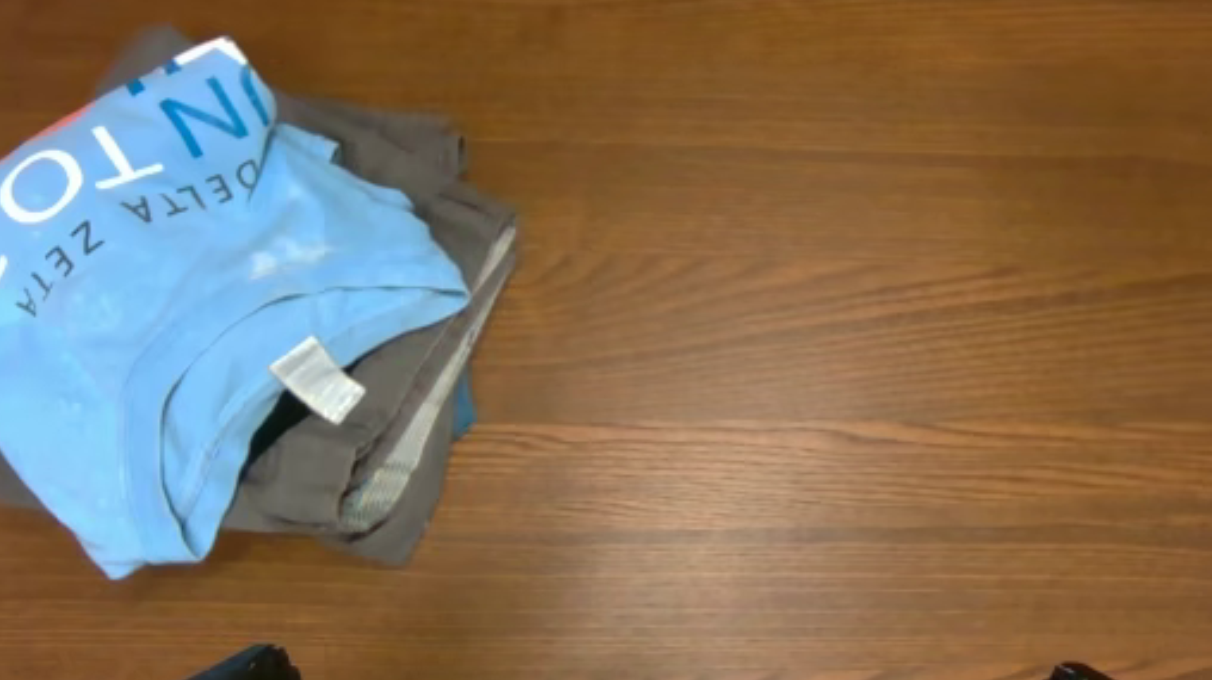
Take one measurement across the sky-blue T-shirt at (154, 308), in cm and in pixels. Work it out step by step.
Physical span ≈ 22.7 cm
Edges: (6, 450), (329, 142)
Span in the image = sqrt((329 - 6)^2 + (450 - 142)^2) = 446 px
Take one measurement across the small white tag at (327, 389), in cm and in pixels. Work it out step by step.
Physical span ≈ 4.5 cm
Edges: (289, 351), (349, 411)
Span in the image = sqrt((349 - 289)^2 + (411 - 351)^2) = 85 px
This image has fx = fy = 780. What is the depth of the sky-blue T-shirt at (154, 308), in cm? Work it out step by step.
Depth = focal length * physical span / span in the image = 780 * 22.7 / 446 = 39.7 cm
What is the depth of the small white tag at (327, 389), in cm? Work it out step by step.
Depth = focal length * physical span / span in the image = 780 * 4.5 / 85 = 41.3 cm
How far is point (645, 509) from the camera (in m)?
0.51
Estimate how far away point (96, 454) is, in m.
0.36
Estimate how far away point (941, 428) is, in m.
0.54
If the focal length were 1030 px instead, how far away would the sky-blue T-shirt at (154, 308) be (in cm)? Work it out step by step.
Depth = focal length * physical span / span in the image = 1030 * 22.7 / 446 = 52.4 cm
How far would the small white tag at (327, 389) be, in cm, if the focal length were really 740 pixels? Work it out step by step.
Depth = focal length * physical span / span in the image = 740 * 4.5 / 85 = 39.2 cm
